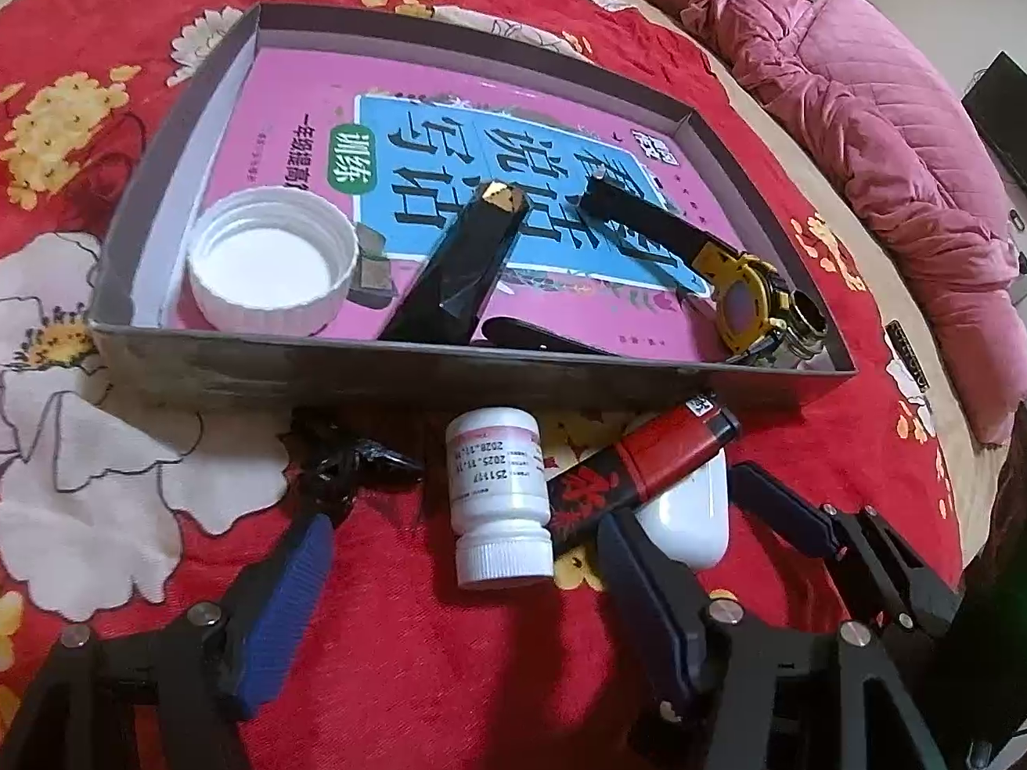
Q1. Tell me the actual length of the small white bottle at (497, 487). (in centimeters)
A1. 4.8 cm

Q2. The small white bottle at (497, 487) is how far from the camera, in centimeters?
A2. 12.1 cm

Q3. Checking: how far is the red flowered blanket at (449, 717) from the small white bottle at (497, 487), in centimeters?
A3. 6.3 cm

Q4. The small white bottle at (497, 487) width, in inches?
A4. 1.0 in

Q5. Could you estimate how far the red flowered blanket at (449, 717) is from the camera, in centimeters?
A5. 10.3 cm

